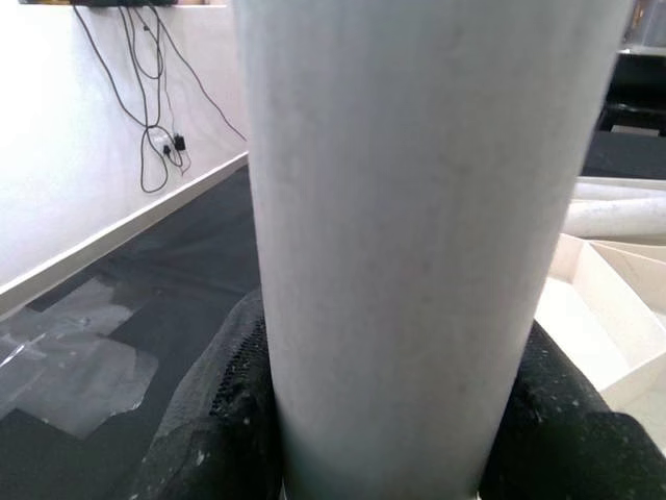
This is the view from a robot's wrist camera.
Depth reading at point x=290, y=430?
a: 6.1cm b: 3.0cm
a: 6.1cm
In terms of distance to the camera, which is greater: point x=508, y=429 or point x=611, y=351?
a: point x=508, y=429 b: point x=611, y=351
b: point x=611, y=351
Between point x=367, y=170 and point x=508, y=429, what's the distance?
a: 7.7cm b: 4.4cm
b: 4.4cm
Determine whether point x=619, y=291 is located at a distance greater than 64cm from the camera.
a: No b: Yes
a: No
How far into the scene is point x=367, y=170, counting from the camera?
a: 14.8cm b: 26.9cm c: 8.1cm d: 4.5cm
d: 4.5cm
